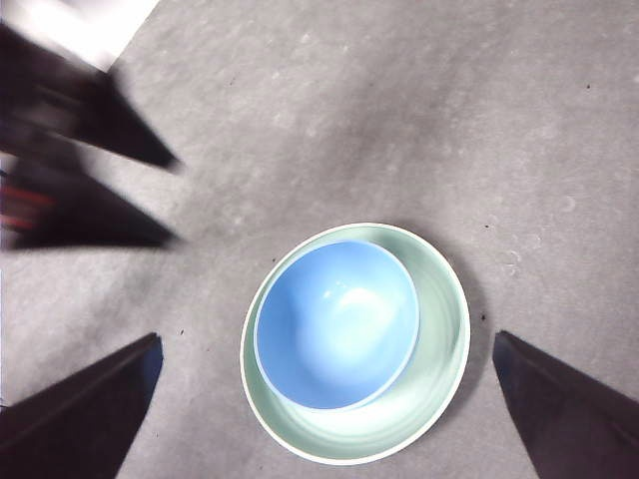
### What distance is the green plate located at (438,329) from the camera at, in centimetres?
36.2 centimetres.

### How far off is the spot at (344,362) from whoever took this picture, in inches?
14.8 inches.

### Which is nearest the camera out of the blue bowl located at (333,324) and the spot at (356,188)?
The blue bowl located at (333,324).

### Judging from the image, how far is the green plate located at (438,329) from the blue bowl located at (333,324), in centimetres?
9.1 centimetres.

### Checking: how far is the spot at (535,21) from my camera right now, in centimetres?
47.5 centimetres.

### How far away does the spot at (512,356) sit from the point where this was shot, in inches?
4.3 inches.

